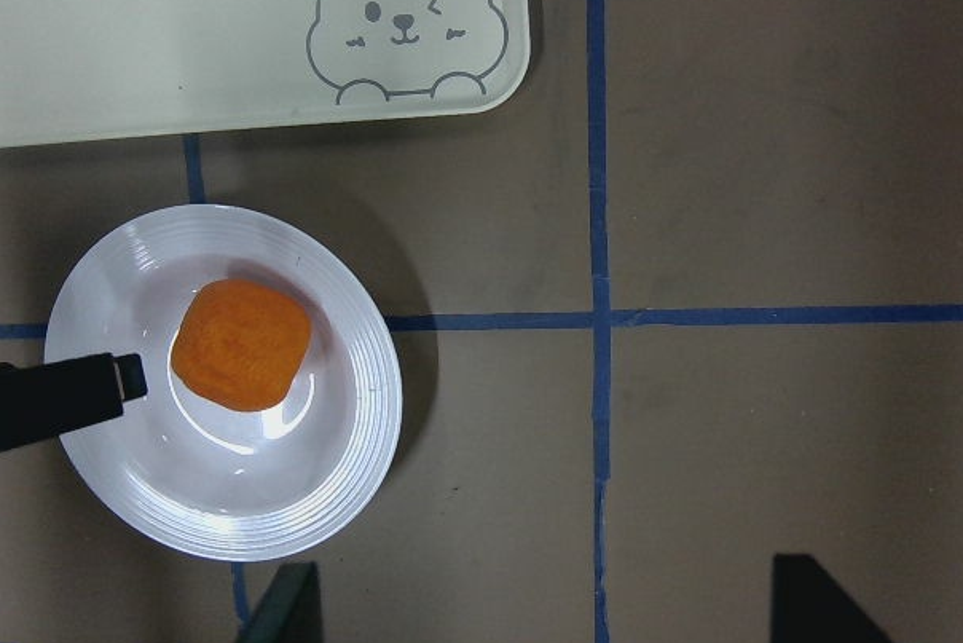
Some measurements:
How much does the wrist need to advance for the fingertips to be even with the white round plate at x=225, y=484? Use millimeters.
307 mm more.
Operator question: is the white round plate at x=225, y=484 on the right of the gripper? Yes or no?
no
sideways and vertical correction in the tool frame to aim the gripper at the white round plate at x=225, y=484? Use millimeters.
Go 180 mm to the left and 90 mm down.
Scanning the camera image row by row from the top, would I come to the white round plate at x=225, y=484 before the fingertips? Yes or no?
Yes.
